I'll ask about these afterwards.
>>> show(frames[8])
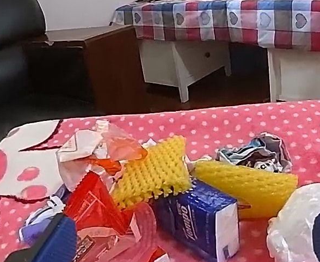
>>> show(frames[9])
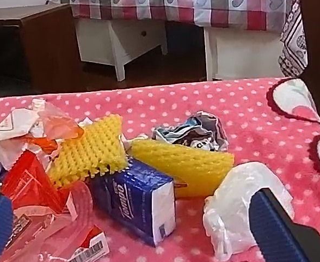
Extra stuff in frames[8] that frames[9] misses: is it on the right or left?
Left.

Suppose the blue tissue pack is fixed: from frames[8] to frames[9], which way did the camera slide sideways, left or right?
Right.

